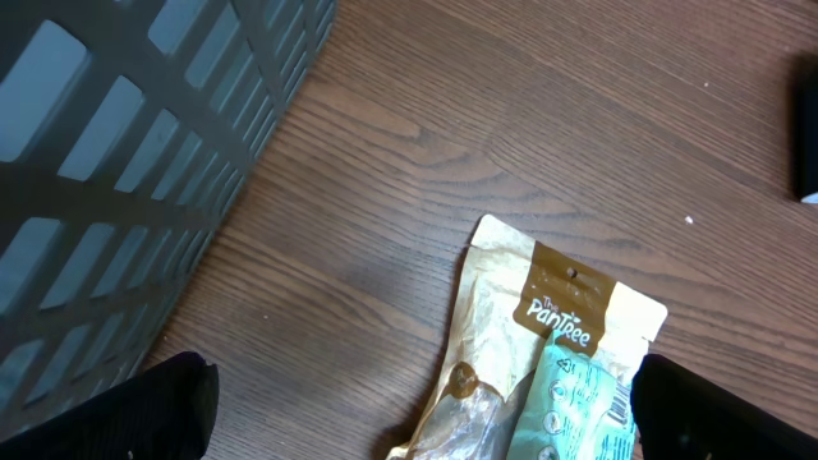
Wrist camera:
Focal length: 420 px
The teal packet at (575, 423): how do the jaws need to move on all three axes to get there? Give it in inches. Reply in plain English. My fingers reach the teal packet at (575, 423) once I move 4 in right, 6 in down and 4 in forward.
